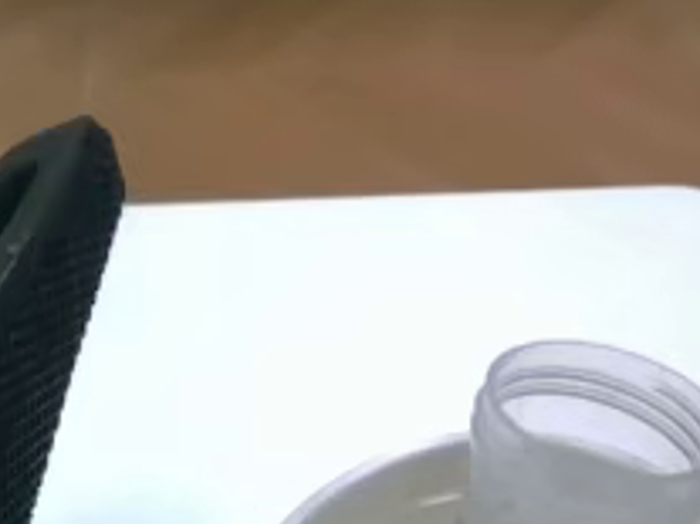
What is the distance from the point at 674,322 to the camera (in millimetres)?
277

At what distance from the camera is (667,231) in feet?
0.971

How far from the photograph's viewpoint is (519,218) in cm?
29.9

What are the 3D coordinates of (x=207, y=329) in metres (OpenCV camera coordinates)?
(-0.034, 0.016, 0.275)

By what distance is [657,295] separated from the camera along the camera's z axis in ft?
0.926

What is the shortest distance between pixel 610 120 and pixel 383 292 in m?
1.135

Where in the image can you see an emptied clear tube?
(579, 508)

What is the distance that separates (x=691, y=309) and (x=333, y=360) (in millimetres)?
94

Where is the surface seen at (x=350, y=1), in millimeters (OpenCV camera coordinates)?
(3, -356, 1495)

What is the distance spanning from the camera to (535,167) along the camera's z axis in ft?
4.266

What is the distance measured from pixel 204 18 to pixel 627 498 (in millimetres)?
1395

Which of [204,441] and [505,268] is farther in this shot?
[505,268]

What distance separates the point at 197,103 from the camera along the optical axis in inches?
53.78

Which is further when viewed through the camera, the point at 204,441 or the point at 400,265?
the point at 400,265

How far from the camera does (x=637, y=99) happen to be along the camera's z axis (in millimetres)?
1377

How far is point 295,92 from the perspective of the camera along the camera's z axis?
1.381 meters

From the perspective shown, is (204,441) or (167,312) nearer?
(204,441)

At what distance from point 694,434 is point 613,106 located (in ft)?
4.175
